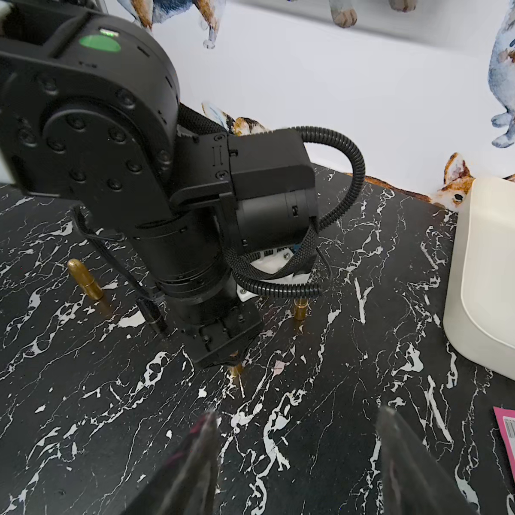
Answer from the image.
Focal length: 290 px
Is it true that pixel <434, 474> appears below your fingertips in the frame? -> Yes.
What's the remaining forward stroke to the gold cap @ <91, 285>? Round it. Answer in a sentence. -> The along-axis distance from the fingertips to the gold cap @ <91, 285> works out to 28 cm.
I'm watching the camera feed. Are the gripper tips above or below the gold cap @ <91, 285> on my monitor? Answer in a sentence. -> The gripper tips appear below the gold cap @ <91, 285> in the shot.
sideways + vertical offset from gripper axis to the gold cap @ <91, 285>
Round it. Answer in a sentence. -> The sideways and vertical offset from the gripper's axis to the gold cap @ <91, 285> is 30 cm left and 12 cm down.
